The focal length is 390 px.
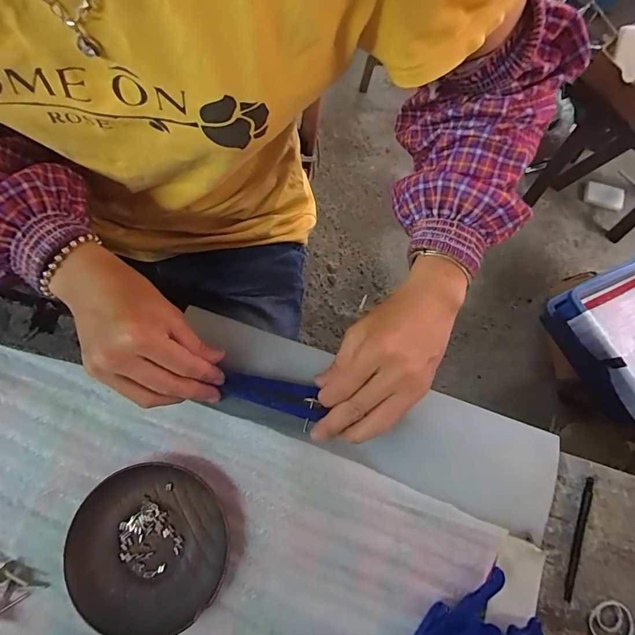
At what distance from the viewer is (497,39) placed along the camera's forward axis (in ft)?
0.871

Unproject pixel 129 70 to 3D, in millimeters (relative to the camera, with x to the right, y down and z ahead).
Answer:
(-108, -141, 223)

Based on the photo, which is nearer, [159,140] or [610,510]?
[159,140]

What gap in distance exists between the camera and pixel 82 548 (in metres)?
0.285

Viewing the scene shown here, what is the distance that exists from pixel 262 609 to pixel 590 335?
667 millimetres

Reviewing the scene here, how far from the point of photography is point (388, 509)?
312 millimetres

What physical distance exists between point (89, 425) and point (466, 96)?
400 mm

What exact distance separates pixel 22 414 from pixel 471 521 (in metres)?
0.373

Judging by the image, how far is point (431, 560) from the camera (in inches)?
12.21

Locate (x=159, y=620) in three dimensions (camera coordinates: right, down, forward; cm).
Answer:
(-11.2, 21.5, 27.7)

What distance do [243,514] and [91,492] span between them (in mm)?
118

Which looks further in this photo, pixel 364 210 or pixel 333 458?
pixel 364 210

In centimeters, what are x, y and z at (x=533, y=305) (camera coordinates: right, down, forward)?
(56.1, -3.2, 101.3)

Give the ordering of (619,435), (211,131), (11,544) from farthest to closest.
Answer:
(619,435)
(11,544)
(211,131)

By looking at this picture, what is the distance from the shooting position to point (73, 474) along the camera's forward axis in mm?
306

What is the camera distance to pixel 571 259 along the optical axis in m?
1.042

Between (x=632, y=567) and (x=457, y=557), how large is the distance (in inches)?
5.71

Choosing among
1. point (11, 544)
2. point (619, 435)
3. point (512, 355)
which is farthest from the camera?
point (512, 355)

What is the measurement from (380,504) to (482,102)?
318mm

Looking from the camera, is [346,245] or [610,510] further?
[346,245]

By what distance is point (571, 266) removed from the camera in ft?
3.393

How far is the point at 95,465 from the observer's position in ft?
1.016

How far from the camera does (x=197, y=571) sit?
29.1 centimetres
